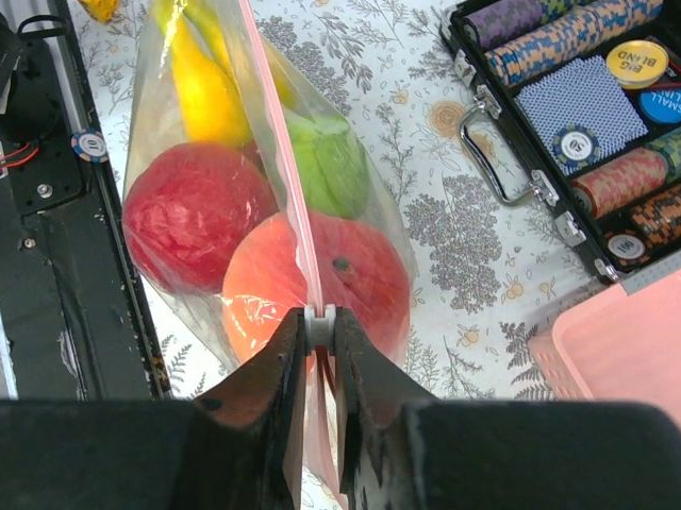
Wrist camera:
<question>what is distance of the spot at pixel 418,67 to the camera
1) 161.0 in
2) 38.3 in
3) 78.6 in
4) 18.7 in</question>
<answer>4)</answer>
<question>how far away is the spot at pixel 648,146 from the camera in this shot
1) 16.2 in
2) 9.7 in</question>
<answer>1)</answer>
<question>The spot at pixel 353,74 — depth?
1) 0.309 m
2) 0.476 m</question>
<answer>2)</answer>
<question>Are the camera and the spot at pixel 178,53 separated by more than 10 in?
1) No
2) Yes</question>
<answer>1)</answer>
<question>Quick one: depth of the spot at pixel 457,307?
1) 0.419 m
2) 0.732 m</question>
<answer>1)</answer>
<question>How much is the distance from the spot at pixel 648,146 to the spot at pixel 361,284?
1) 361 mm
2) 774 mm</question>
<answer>1)</answer>
